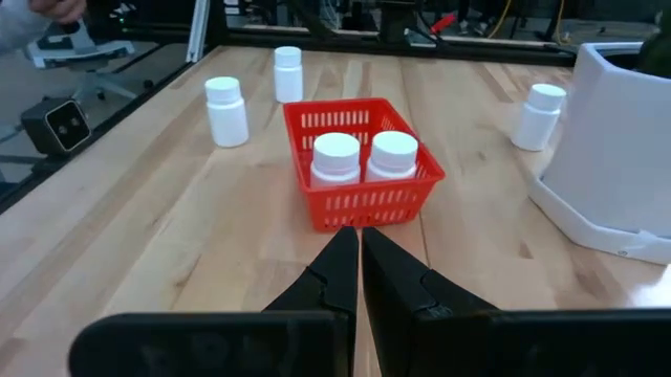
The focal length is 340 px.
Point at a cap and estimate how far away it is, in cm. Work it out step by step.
Location: (222, 87)
Endpoints: (205, 93), (240, 88)
Size in pixels = sqrt((240 - 205)^2 + (93 - 88)^2) = 35 px
Physical size: about 3.5 cm
Depth = focal length * physical size / size in pixels = 340 * 3.5 / 35 = 34.0 cm
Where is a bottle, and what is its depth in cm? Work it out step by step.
Location: (226, 111)
Endpoints: (222, 76), (231, 146)
Size in pixels = sqrt((231 - 222)^2 + (146 - 76)^2) = 71 px
Physical size: about 7.6 cm
Depth = focal length * physical size / size in pixels = 340 * 7.6 / 71 = 36.4 cm
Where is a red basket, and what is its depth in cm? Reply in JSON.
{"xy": [381, 203], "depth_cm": 27.2}
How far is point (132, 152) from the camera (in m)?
0.376
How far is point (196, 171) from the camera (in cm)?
35.4
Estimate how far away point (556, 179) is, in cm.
29.9
